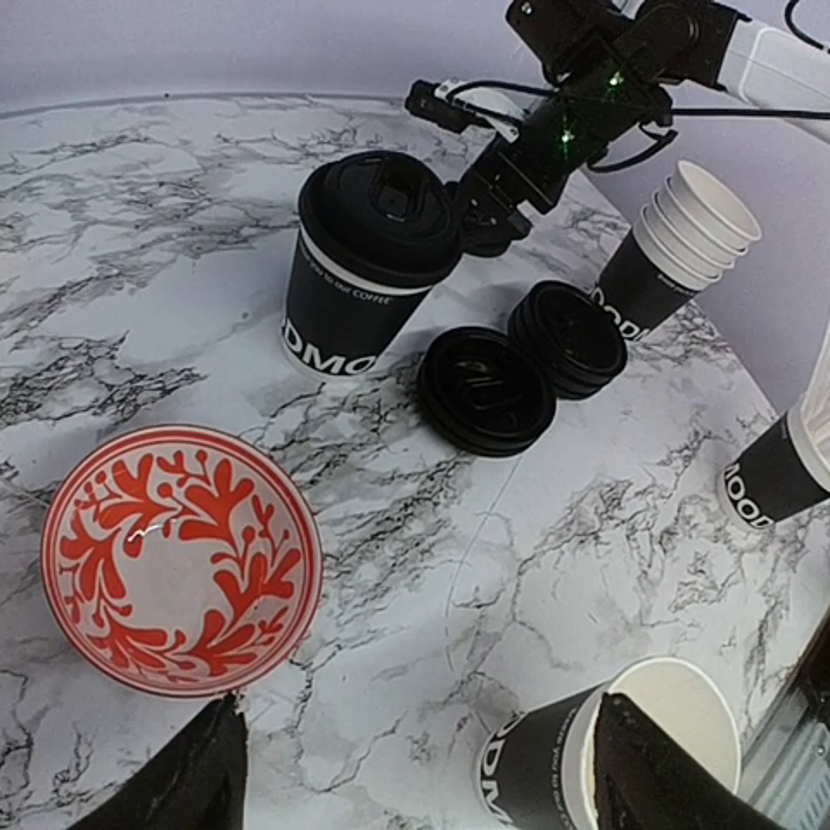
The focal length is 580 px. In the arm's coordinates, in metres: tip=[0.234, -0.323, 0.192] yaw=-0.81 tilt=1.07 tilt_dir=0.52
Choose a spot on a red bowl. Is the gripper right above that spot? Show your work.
Red bowl: at (178, 559)
Where the gripper would land: (262, 751)
Offset right in the picture: about -0.049 m
Offset up in the picture: about 0.083 m
Picture right, in the arm's axes = (cos(yaw), sin(yaw)) = (cos(-0.81), sin(-0.81)) = (0.689, -0.724)
Picture up, in the arm's axes = (-sin(yaw), cos(yaw)) = (0.724, 0.689)
Move = offset right * picture right + offset up * picture up = -0.049 * (0.689, -0.724) + 0.083 * (0.724, 0.689) = (0.026, 0.093) m
Goal = tip + move = (0.234, -0.323) + (0.026, 0.093) = (0.260, -0.230) m
Distance to move = sqrt(0.026^2 + 0.093^2) = 0.097 m
Lined up (within 0.02 m)? 0.097 >= 0.02, so no
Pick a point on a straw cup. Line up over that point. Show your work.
Straw cup: at (818, 460)
Where the gripper would land: (262, 751)
Offset right in the picture: about 0.348 m
Offset up in the picture: about 0.168 m
Picture right, in the arm's axes = (cos(yaw), sin(yaw)) = (cos(-0.81), sin(-0.81)) = (0.689, -0.724)
Picture up, in the arm's axes = (-sin(yaw), cos(yaw)) = (0.724, 0.689)
Move = offset right * picture right + offset up * picture up = 0.348 * (0.689, -0.724) + 0.168 * (0.724, 0.689) = (0.361, -0.136) m
Goal = tip + move = (0.234, -0.323) + (0.361, -0.136) = (0.595, -0.459) m
Distance to move = sqrt(0.361^2 + (-0.136)^2) = 0.386 m
Lined up to begin with (within 0.02 m)? 0.386 >= 0.02, so no
